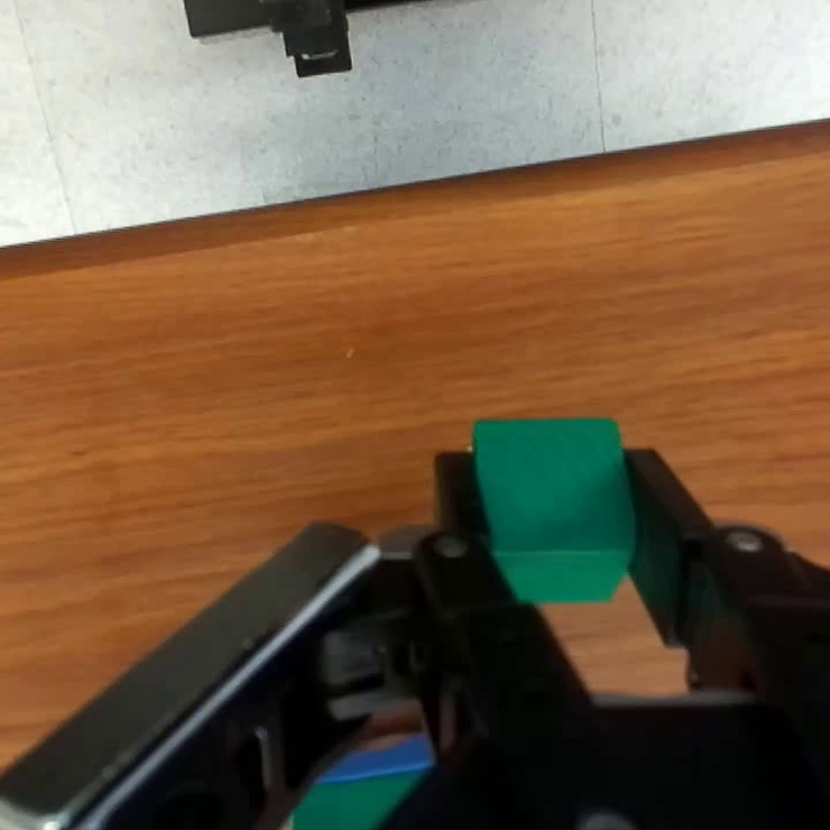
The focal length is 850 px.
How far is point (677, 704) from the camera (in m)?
0.10
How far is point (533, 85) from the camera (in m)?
0.91
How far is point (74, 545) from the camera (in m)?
0.26
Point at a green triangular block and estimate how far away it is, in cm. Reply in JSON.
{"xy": [553, 497], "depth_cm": 15.5}
